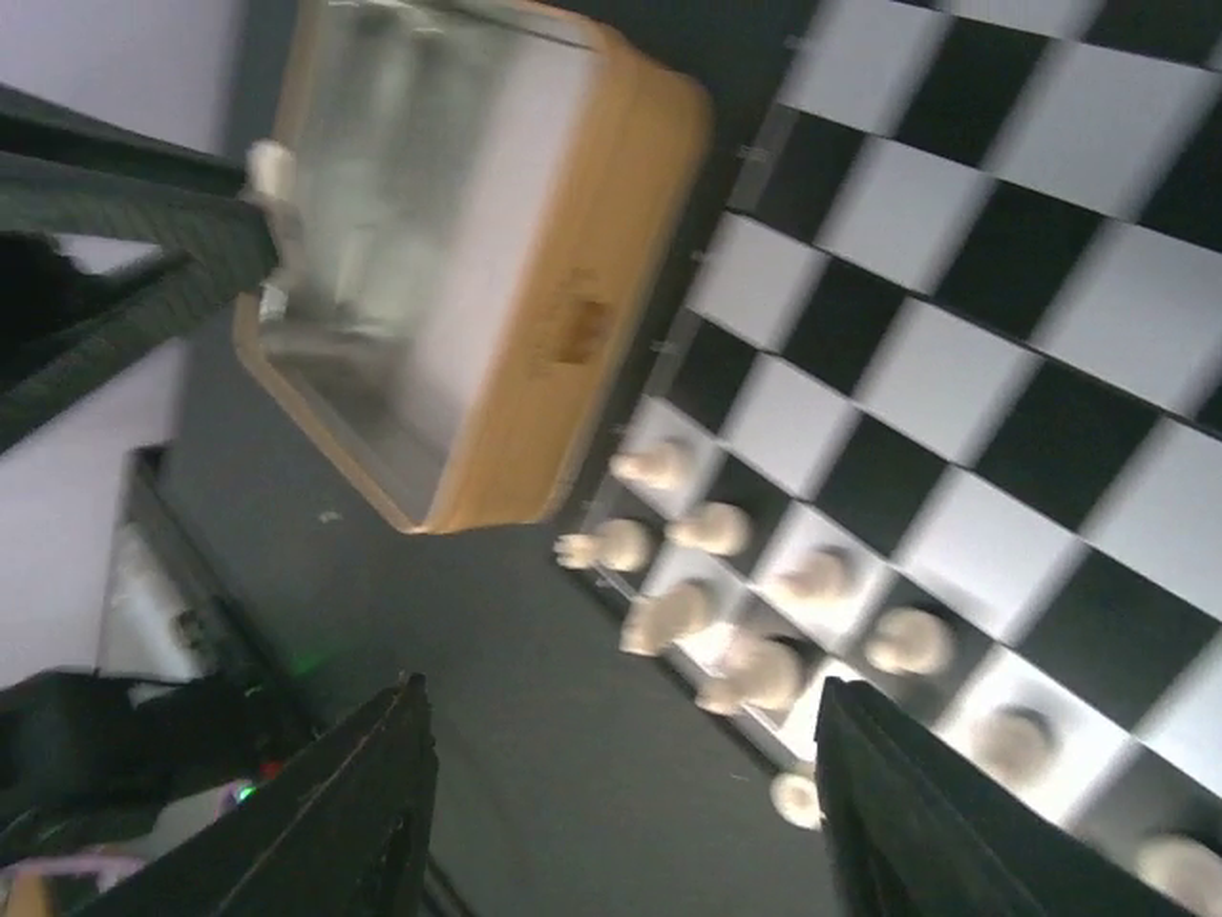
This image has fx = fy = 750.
Q: is the pawn near x=909, y=640 thinner than 10 millimeters across
A: no
